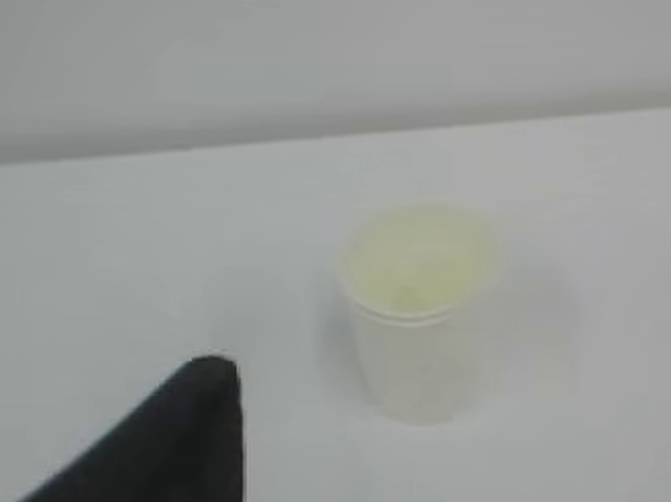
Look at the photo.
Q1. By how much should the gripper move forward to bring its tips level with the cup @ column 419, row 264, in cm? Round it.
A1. Approximately 30 cm

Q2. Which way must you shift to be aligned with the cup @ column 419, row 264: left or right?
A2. Left

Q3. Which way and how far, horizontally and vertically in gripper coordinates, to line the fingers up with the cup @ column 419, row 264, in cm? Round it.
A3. Left 2 cm; down 13 cm

